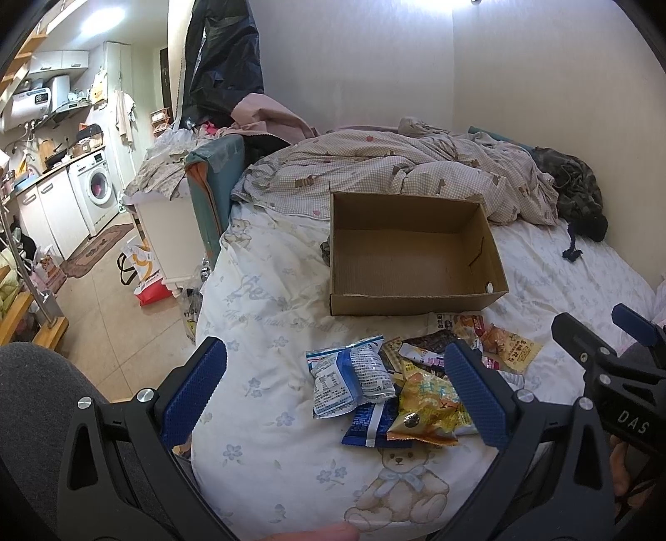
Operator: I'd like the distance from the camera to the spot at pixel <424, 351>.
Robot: Roughly 32.3cm
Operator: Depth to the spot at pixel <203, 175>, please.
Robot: Roughly 53.3cm
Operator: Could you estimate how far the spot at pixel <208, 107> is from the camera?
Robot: Roughly 86.0cm
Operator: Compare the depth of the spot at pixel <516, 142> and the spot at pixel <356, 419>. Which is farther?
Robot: The spot at pixel <516, 142>
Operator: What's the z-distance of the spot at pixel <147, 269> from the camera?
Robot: Roughly 109.6cm
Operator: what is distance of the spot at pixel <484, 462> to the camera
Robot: Roughly 19.5cm
